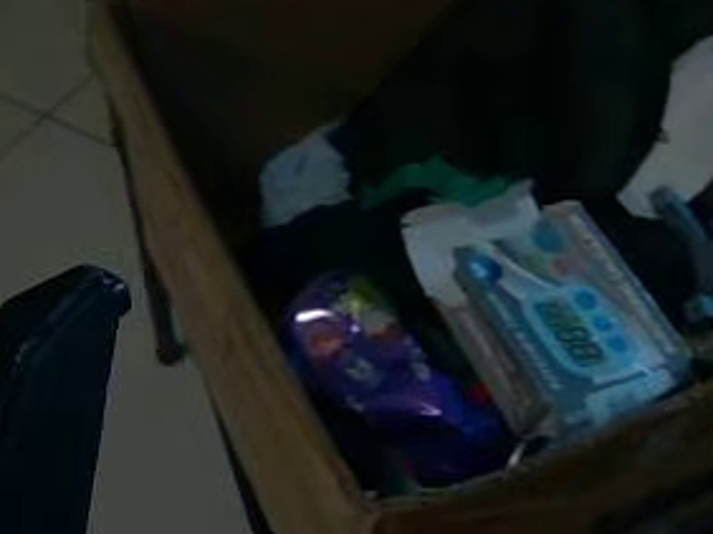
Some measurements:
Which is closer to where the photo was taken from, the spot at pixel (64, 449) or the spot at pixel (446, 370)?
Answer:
the spot at pixel (64, 449)
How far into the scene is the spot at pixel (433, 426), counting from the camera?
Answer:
39 cm
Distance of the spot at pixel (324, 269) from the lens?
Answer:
46 cm
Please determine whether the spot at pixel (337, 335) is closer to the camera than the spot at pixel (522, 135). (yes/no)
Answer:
yes
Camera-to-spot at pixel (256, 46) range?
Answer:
57 cm
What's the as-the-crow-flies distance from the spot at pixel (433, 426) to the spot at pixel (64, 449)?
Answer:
30 cm
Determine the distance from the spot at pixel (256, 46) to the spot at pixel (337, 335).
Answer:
22 cm
